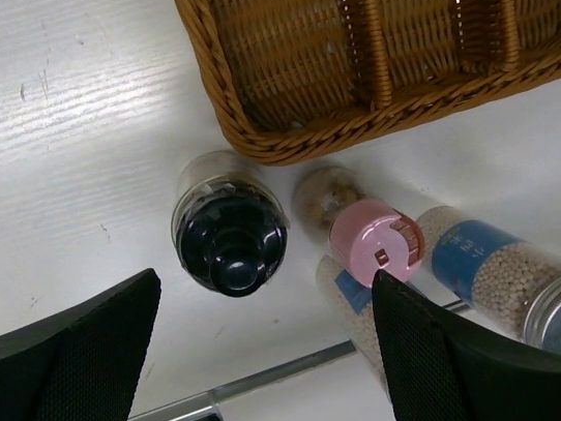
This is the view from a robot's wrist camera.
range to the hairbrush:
not in view
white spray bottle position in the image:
no white spray bottle visible
